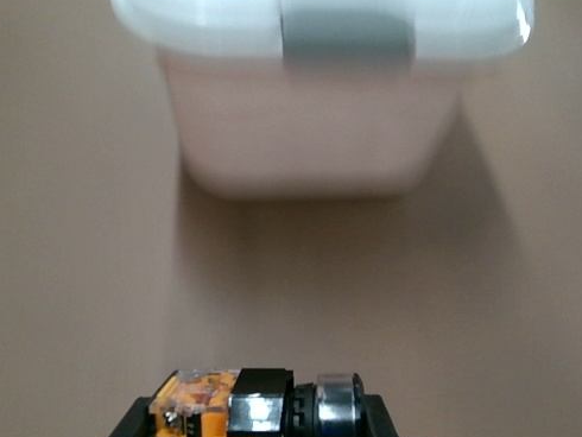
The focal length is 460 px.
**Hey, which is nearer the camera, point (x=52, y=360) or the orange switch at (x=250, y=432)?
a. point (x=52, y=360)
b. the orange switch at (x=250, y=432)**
b

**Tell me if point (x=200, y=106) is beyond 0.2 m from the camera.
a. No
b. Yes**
b

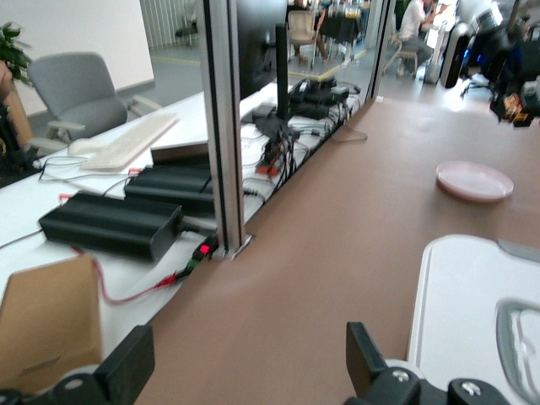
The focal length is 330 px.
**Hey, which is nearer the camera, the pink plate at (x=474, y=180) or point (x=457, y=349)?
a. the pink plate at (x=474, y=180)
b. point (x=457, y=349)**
b

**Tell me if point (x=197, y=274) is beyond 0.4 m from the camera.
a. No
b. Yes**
b

